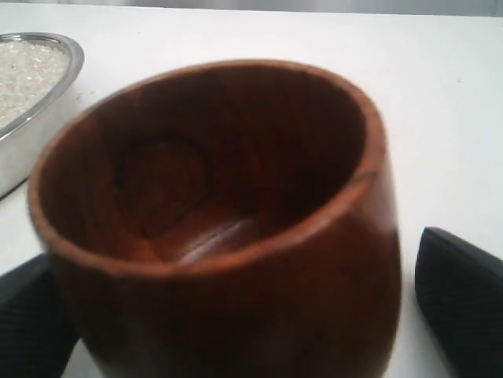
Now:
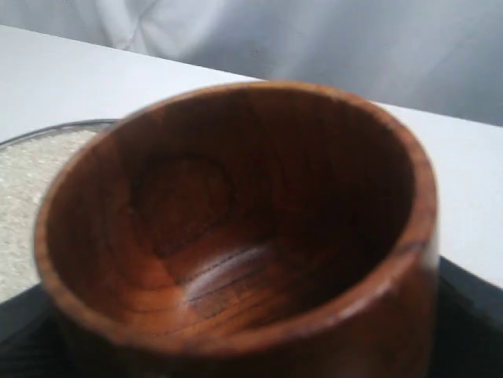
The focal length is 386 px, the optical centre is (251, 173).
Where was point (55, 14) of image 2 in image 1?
out of view
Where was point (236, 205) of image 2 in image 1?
moved
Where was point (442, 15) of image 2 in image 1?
out of view
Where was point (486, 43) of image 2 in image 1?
out of view
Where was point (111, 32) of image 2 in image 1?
out of view
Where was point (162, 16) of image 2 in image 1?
out of view
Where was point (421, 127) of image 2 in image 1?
[335, 24]
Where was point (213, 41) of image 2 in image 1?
out of view
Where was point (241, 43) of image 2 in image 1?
out of view
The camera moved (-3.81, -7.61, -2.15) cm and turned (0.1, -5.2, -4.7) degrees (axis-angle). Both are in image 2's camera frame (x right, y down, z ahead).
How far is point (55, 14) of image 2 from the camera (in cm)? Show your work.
Match in image 1: out of view, so can't triangulate
Depth by eye ≈ 85.0 cm
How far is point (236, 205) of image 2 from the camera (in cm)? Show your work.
Match in image 1: it moved, so can't triangulate
Depth by eye ≈ 11.7 cm
